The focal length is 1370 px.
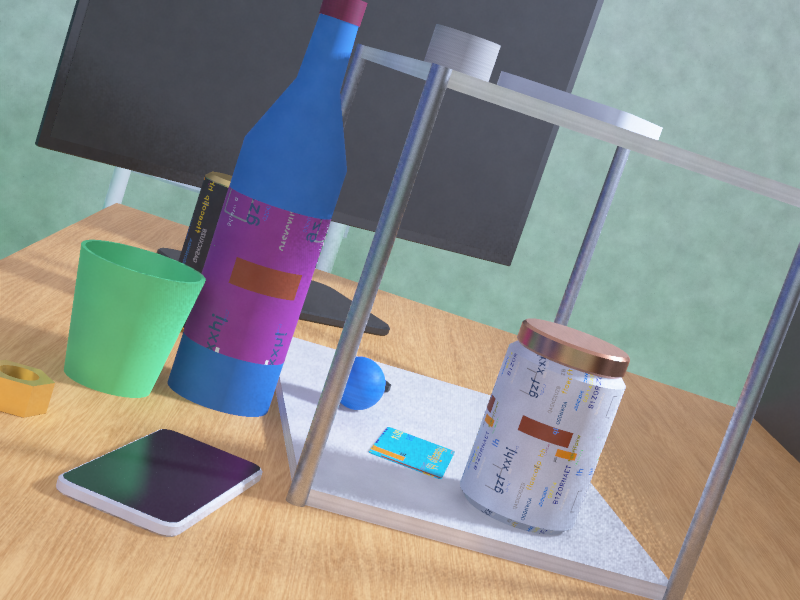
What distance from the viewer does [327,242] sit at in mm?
2390

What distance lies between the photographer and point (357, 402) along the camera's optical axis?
1.033 m

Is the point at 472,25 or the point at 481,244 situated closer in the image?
the point at 472,25

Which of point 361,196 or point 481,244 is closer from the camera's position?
point 361,196

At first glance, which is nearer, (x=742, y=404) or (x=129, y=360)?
(x=742, y=404)

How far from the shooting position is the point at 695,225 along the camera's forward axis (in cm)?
399.5

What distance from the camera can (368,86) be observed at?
1417 millimetres

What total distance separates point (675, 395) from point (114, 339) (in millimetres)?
939

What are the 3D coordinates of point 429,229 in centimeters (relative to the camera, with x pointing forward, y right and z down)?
(151.1, 3.2, -7.8)

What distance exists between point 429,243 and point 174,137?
0.329 meters

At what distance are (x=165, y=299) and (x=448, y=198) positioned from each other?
0.651 meters

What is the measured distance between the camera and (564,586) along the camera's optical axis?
84.5 centimetres

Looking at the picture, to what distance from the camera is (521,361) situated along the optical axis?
886 millimetres

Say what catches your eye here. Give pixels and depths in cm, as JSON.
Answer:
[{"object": "cup", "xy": [126, 316], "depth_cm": 90.0}, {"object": "ball", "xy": [363, 385], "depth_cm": 102.8}]

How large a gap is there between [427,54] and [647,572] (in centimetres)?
42.1

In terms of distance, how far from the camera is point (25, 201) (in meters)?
3.806

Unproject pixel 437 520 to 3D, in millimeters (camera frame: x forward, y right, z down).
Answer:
(853, 23, 137)

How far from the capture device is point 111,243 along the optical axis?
959 mm
